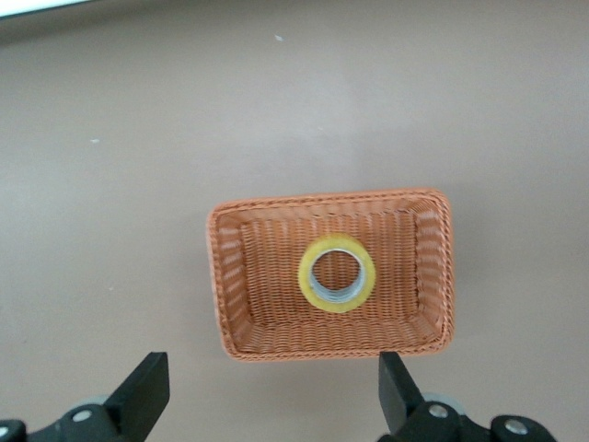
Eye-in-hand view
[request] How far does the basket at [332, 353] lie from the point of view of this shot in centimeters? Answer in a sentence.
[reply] The basket at [332, 353] sits about 51.8 cm away.
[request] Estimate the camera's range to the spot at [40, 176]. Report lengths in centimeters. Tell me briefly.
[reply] Somewhere near 58.0 cm.
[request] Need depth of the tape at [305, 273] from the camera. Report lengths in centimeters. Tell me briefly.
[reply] Depth: 54.5 cm.
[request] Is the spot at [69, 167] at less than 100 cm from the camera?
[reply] Yes
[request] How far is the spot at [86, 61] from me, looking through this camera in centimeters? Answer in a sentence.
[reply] The depth is 55.0 cm.
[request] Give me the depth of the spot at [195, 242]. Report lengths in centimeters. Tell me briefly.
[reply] Roughly 58.0 cm from the viewpoint.
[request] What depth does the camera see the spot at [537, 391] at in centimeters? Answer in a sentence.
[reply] It's 57.5 cm away.
